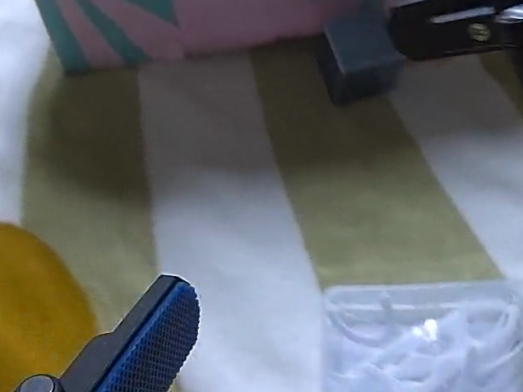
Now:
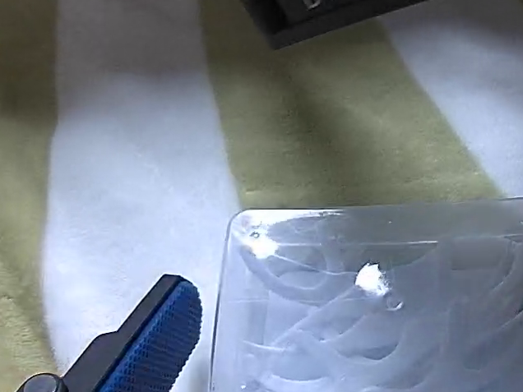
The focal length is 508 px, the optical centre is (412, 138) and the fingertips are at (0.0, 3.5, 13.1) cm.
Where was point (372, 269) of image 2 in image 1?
[416, 324]
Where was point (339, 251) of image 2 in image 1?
[393, 311]
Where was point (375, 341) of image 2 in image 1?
[419, 370]
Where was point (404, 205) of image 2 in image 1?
[436, 279]
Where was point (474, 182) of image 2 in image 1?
[481, 263]
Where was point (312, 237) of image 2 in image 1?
[374, 302]
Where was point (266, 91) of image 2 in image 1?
[327, 189]
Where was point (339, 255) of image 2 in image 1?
[393, 314]
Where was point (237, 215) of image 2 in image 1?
[319, 286]
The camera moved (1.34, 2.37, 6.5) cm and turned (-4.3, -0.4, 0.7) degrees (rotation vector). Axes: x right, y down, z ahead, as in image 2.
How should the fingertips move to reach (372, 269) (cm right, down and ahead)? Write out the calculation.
Same point in image 1: (416, 324)
Lens distortion: small
Corrected for the turn = (416, 324) rotated by (4.3, 0.4, -0.7) degrees = (421, 282)
Parallax in x = 421 - 372 = 49 px
Pixels from centre = 421 - 412 = 9 px
Depth = (focal length * move right - pixels from centre * move ahead) / parallax = (508 * 1.34 - 9 * 6.5) / 49 = (680.72 - 58.5) / 49 = 622.22 / 49 = 12.7 cm
Right of the camera = (x - centre x) * depth / focal length = (372 - 412) * 12.7 / 508 = -1.0 cm
Down from the camera = (y - centre y) * depth / focal length = (269 - 138) * 12.7 / 508 = 3.3 cm
Offset = (right, down, depth) - fingertips = (-1.0, 3.3, 12.7) - (0.0, 3.5, 13.1) = (-1.0, -0.2, -0.4) cm
Would the fingertips close on that exact spot? yes
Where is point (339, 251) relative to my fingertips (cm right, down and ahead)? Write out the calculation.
Same point in image 1: (393, 311)
Lens distortion: small
Corrected for the turn = (393, 311) rotated by (4.3, 0.4, -0.7) degrees = (399, 270)
Parallax in x = 399 - 339 = 60 px
Pixels from centre = 399 - 412 = -13 px
Depth = (focal length * move right - pixels from centre * move ahead) / parallax = (508 * 1.34 - (-13) * 6.5) / 60 = (680.72 - (-84.5)) / 60 = 765.22 / 60 = 12.8 cm
Right of the camera = (x - centre x) * depth / focal length = (339 - 412) * 12.8 / 508 = -1.8 cm
Down from the camera = (y - centre y) * depth / focal length = (251 - 138) * 12.8 / 508 = 2.8 cm
Offset = (right, down, depth) - fingertips = (-1.8, 2.8, 12.8) - (0.0, 3.5, 13.1) = (-1.8, -0.7, -0.3) cm
Would the fingertips close on that exact spot? yes
